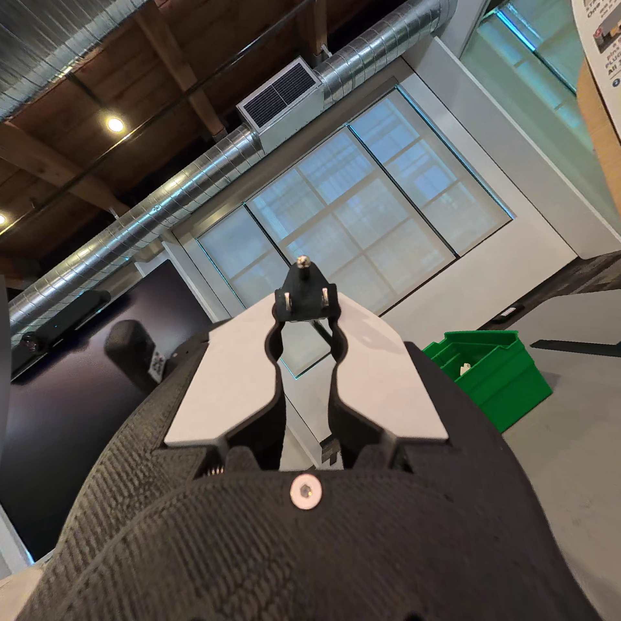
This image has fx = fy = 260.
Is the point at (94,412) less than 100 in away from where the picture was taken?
yes
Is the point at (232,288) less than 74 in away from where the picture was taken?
no
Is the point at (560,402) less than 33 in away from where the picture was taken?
yes
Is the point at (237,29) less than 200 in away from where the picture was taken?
yes
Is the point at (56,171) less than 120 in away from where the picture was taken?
yes
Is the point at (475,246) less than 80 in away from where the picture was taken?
no
